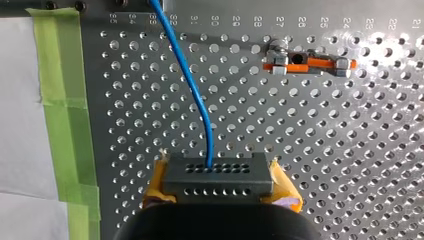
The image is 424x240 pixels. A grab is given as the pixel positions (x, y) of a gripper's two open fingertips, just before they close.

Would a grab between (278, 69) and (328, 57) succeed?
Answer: No

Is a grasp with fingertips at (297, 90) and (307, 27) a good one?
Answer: Yes

